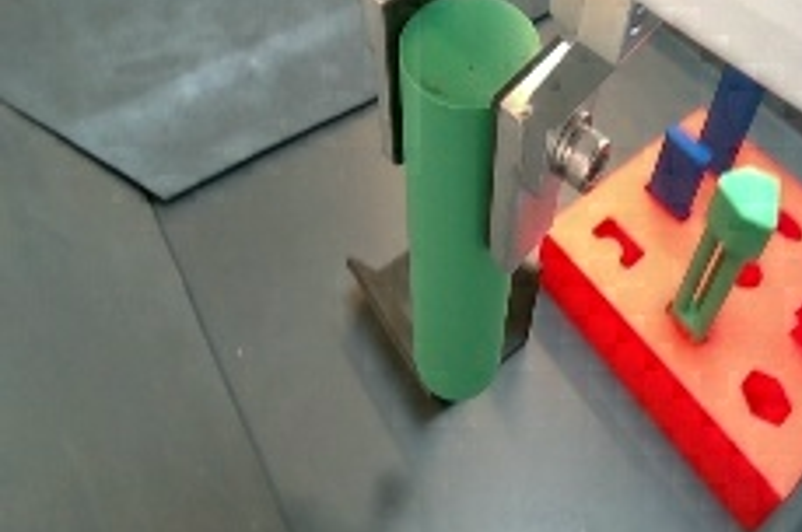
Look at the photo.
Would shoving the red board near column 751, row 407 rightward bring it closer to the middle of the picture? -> no
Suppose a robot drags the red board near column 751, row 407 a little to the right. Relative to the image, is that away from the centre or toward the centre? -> away from the centre
